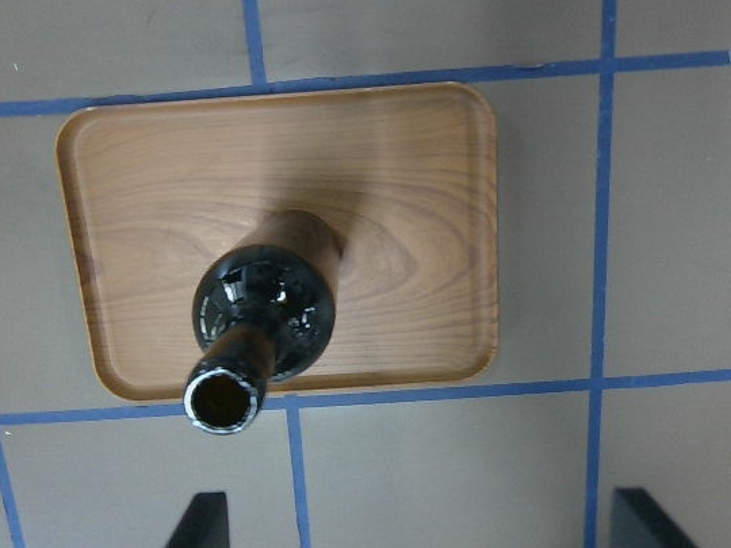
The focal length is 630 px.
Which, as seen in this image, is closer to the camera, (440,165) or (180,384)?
(440,165)

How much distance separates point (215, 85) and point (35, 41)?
0.126m

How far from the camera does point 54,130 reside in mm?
448

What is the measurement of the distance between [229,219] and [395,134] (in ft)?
0.449

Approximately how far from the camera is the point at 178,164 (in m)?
0.453

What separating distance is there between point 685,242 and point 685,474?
0.197 meters

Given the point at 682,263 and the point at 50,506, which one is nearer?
the point at 682,263

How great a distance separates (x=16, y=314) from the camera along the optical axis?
18.99 inches

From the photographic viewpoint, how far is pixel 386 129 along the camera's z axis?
0.447 metres

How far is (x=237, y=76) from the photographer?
439mm

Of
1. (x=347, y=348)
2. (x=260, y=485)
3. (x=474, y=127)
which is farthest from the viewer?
(x=260, y=485)

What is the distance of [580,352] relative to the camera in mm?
490

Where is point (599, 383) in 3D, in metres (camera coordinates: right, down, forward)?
(0.186, 0.087, 0.496)

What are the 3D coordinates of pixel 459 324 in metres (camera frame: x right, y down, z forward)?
(0.073, 0.039, 0.482)

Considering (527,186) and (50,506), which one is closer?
(527,186)

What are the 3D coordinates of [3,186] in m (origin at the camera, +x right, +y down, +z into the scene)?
(-0.264, -0.064, 0.458)

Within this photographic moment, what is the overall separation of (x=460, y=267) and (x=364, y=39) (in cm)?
17.7

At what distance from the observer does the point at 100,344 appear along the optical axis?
1.591 feet

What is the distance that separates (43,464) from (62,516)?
0.164 feet

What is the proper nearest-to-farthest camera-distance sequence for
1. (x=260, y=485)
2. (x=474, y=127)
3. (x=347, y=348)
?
(x=474, y=127) < (x=347, y=348) < (x=260, y=485)

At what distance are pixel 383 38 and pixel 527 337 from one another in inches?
9.70

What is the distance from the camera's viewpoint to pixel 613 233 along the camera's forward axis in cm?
46.6

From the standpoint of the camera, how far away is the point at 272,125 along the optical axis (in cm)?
44.7
